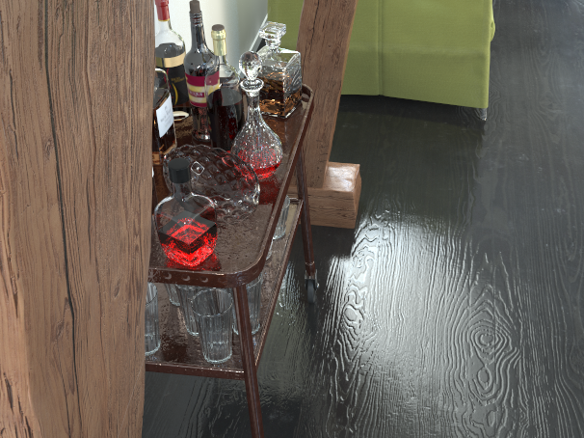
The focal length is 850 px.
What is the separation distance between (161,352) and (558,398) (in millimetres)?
1079

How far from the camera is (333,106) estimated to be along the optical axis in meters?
2.63

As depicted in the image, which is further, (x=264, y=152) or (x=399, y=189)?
(x=399, y=189)

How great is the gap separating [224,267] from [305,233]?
2.59ft

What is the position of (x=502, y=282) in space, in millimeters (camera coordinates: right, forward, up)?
(660, 2641, -198)

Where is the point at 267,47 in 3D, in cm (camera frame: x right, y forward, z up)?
(-6, 208, 41)

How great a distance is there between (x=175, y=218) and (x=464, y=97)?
2109mm

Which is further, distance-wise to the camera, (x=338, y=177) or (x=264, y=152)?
(x=338, y=177)

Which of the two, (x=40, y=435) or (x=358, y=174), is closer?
(x=40, y=435)

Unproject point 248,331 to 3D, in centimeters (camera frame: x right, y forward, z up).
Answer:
(-9, 173, -23)

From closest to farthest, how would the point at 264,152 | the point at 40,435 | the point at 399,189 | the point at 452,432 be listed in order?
the point at 40,435 → the point at 264,152 → the point at 452,432 → the point at 399,189

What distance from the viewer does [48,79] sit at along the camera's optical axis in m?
0.28

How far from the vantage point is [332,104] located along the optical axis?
8.63ft

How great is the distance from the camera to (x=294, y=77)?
6.78ft

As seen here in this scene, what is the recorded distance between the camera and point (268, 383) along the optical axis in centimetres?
235

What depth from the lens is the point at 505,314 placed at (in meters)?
2.53

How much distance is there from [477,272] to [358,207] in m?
0.50

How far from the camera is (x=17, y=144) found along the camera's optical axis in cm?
26

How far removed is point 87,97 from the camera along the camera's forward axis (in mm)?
327

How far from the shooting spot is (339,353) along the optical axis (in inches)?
95.5

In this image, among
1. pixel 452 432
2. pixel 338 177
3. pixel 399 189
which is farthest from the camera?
pixel 399 189

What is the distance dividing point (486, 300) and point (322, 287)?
505 millimetres

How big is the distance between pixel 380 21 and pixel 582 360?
1.55 m
